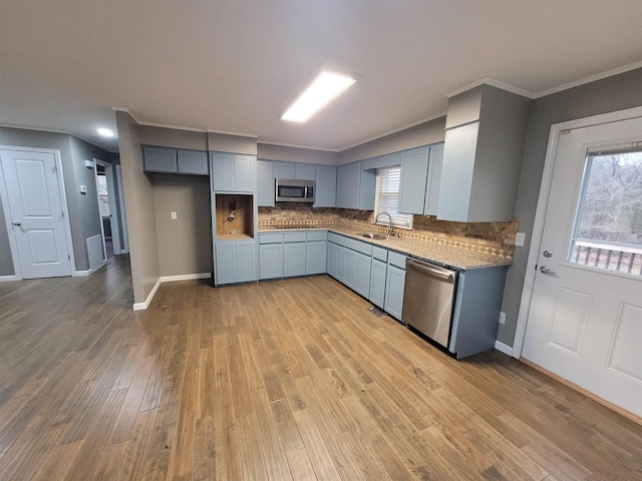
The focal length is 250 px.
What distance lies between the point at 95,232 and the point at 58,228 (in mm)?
748

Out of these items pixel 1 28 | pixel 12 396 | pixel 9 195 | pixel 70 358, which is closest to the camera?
pixel 1 28

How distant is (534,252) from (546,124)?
1.17 metres

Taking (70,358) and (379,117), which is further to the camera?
(379,117)

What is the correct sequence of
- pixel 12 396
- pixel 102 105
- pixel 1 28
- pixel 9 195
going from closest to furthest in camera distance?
pixel 1 28 < pixel 12 396 < pixel 102 105 < pixel 9 195

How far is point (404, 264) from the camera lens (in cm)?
301

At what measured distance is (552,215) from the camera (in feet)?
7.38

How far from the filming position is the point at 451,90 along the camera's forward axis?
228cm

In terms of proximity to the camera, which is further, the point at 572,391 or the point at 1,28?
the point at 572,391

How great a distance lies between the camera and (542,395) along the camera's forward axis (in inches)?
80.5

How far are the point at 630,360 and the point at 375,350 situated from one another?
191cm

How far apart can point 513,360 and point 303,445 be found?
2255 mm

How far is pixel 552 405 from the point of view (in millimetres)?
1940

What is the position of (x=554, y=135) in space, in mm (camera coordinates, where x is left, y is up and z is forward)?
(-2082, 936, 2217)

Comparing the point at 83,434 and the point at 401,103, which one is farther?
the point at 401,103

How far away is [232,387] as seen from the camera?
2027mm

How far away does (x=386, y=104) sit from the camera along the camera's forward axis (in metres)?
2.66

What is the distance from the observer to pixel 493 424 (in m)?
1.75

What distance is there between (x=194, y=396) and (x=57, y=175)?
4.91 metres

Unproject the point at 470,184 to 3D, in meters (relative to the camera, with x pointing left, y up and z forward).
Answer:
(-1.36, 0.51, 2.26)

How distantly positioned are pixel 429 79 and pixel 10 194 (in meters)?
6.42

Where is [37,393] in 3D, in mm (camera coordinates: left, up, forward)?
(2183, -1179, 1913)

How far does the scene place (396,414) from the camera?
71.4 inches
